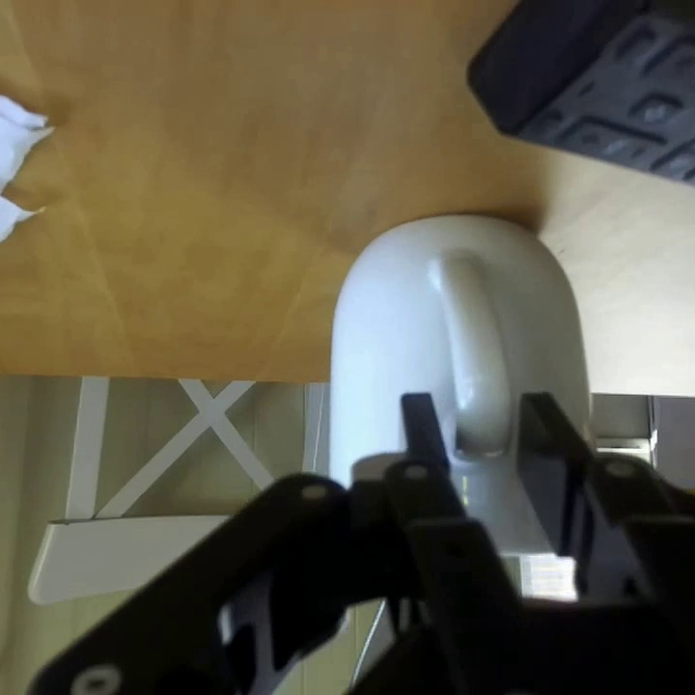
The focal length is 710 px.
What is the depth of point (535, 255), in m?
0.203
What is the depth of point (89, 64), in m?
0.144
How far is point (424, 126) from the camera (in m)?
0.166
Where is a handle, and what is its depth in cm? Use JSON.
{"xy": [475, 336], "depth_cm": 17.3}
